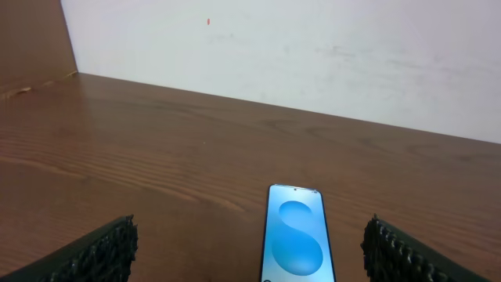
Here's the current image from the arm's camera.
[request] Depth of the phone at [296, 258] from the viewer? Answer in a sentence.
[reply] The range from the camera to the phone at [296, 258] is 10.4 inches.
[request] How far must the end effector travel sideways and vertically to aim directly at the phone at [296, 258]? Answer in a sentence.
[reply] Aligning the claw with the phone at [296, 258] in the tool frame takes 1.8 inches right and 6.1 inches down.
